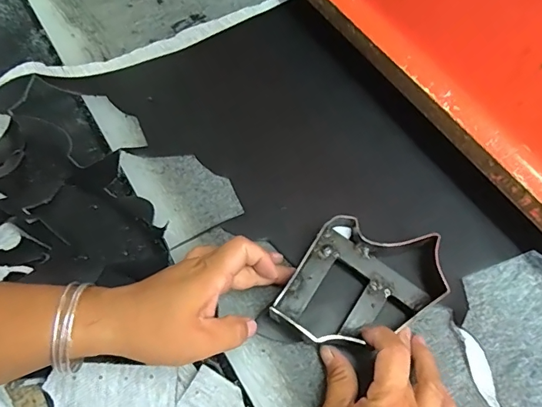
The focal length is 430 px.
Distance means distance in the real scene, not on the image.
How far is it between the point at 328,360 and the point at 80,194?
30.0 centimetres

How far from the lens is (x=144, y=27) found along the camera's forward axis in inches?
20.33

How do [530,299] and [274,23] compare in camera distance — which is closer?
[530,299]

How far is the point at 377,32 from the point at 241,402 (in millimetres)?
366

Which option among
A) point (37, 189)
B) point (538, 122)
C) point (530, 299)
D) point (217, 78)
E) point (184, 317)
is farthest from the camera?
point (217, 78)

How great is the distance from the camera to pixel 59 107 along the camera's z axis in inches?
19.59

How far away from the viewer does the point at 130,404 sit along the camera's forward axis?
0.342 meters

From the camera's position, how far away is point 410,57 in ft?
1.342

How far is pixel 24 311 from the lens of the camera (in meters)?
0.293

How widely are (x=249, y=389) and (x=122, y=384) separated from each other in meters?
0.105

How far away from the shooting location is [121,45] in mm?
499

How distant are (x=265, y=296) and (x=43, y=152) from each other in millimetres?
300

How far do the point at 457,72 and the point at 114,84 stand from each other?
0.347 m

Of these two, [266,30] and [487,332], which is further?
[266,30]

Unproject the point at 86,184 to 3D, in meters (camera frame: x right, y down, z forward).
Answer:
(-0.195, -0.020, 0.451)

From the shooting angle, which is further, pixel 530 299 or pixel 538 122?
pixel 530 299

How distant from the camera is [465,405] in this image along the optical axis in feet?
1.109

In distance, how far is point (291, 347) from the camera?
353 millimetres

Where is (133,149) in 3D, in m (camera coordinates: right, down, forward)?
(-0.137, -0.053, 0.424)

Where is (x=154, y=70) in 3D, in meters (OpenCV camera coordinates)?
(-0.132, -0.150, 0.484)

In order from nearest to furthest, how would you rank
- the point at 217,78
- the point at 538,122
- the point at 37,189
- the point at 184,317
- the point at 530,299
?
the point at 184,317 → the point at 538,122 → the point at 530,299 → the point at 37,189 → the point at 217,78

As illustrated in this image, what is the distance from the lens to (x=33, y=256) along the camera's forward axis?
40.1cm

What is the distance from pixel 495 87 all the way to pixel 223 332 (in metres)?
0.295
